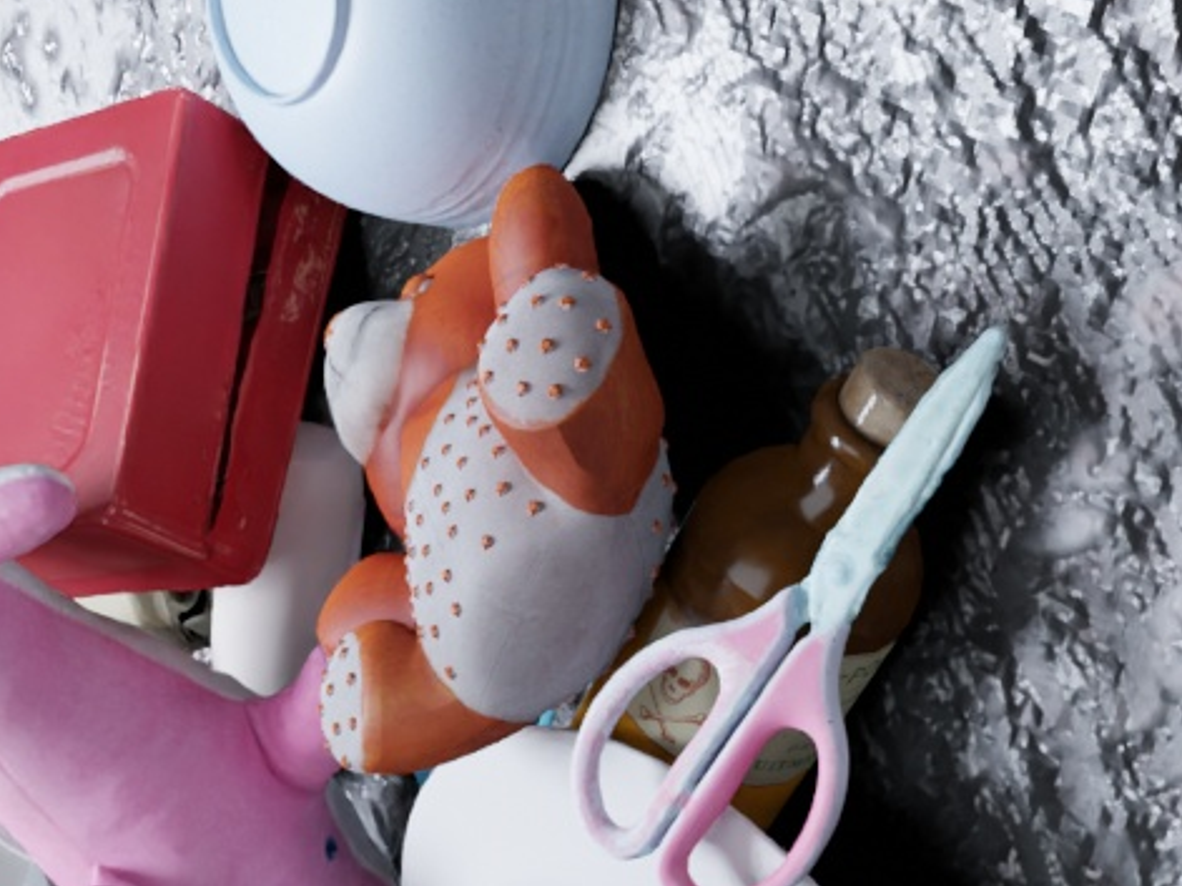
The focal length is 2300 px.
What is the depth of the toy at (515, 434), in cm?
67.0
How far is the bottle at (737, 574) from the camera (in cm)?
64.1
